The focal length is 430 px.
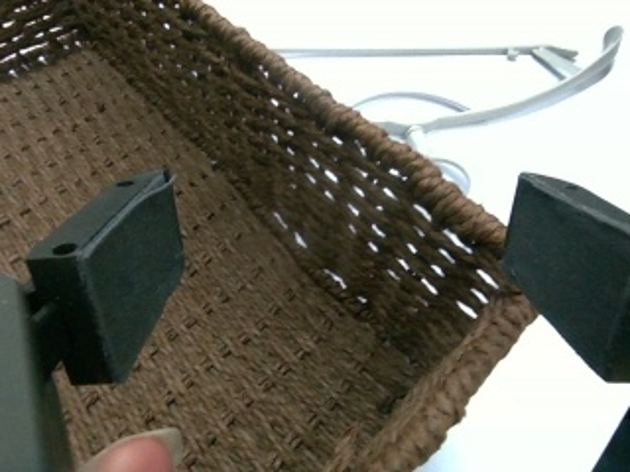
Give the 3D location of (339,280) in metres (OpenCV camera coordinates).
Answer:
(0.014, 0.024, 0.234)

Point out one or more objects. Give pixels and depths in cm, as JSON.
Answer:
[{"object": "basket wall", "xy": [375, 185], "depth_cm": 15.7}]

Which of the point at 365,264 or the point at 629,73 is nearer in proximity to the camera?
the point at 365,264

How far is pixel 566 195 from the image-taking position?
84 mm

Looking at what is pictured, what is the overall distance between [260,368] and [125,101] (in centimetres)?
22.2

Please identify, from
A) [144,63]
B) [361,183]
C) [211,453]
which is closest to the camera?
[361,183]

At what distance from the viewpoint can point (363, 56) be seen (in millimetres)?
364

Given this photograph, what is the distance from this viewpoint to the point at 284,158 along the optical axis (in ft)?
0.665

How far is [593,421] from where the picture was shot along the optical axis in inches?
8.37

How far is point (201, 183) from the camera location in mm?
276

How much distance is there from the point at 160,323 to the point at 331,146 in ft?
0.438

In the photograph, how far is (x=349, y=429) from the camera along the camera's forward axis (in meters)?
0.201

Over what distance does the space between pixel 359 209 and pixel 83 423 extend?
0.526ft

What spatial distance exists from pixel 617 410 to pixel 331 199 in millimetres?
185

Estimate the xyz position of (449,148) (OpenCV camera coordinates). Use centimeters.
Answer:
(9.8, -6.4, 30.9)

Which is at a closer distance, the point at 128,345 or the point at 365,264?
the point at 128,345

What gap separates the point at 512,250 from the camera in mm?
98

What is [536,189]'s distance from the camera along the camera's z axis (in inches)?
3.53
